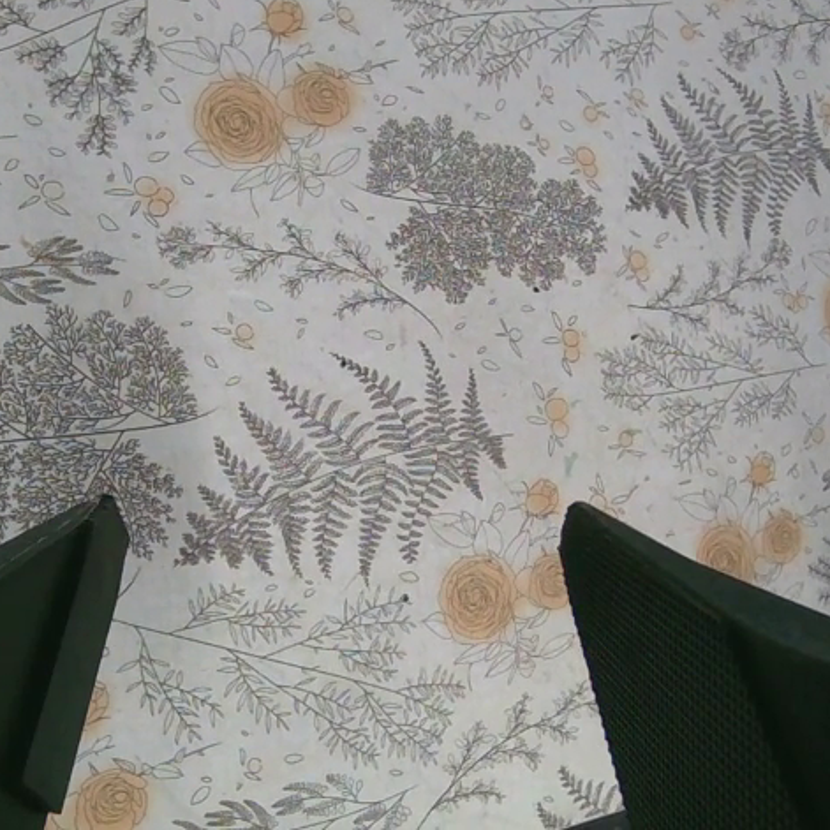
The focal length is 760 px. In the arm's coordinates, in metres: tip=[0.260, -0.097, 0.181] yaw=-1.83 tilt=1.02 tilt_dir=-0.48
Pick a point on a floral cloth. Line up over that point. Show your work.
Floral cloth: at (362, 270)
Spot straight below the gripper: (202, 505)
Error right in the picture ≈ 0.068 m
Error up in the picture ≈ 0.105 m
Picture right, in the arm's axes = (cos(yaw), sin(yaw)) = (cos(-1.83), sin(-1.83)) = (-0.256, -0.967)
Picture up, in the arm's axes = (-sin(yaw), cos(yaw)) = (0.967, -0.256)
Move = error right · picture right + error up · picture up = 0.068 · (-0.256, -0.967) + 0.105 · (0.967, -0.256) = (0.084, -0.093) m
New position = tip + move = (0.260, -0.097) + (0.084, -0.093) = (0.344, -0.190) m
Length of the move = √(0.084² + (-0.093)²) = 0.125 m
Lined up already (within 0.02 m)? 0.125 ≥ 0.02, so no
